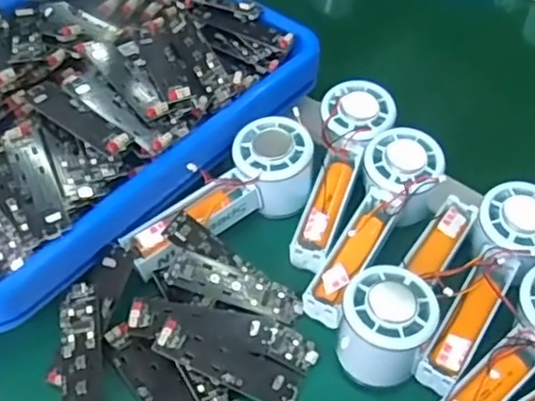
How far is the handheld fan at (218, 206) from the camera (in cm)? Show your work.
Opposite edges: (144, 281), (308, 131)
True size ~ 15.9 cm
Size in pixels = sqrt((308 - 144)**2 + (281 - 131)**2) = 222 px
Focal length ~ 620 px
Depth = focal length * true size / size in pixels = 620 * 15.9 / 222 = 44.4 cm
